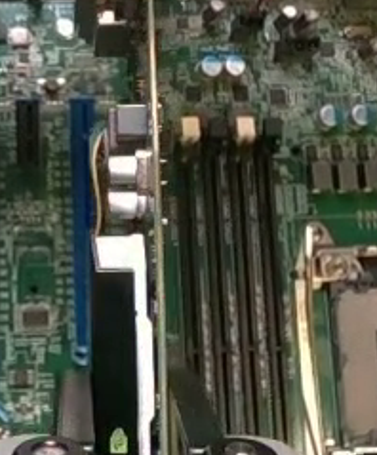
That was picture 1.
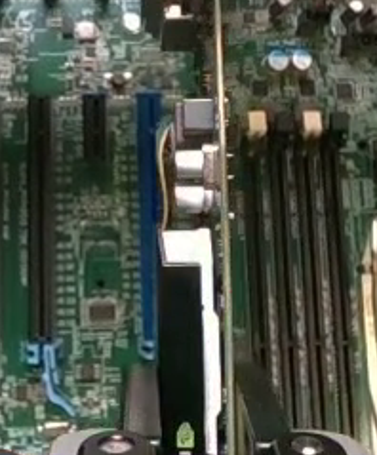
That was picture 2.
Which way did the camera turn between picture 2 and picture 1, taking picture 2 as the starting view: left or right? right
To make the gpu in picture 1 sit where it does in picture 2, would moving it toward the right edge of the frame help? yes
